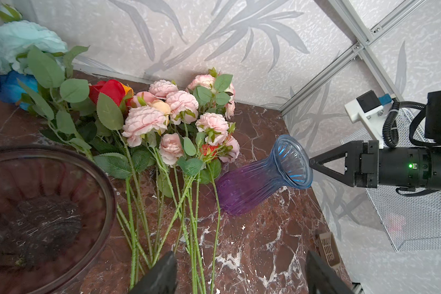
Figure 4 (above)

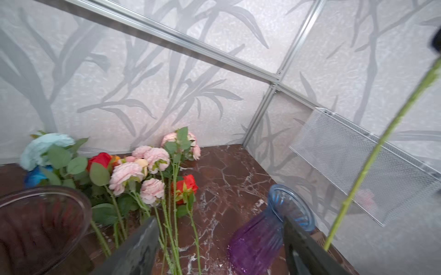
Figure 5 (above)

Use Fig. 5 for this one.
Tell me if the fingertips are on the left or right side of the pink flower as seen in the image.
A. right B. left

A

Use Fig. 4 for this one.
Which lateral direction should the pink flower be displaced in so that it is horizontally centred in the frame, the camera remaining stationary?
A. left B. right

B

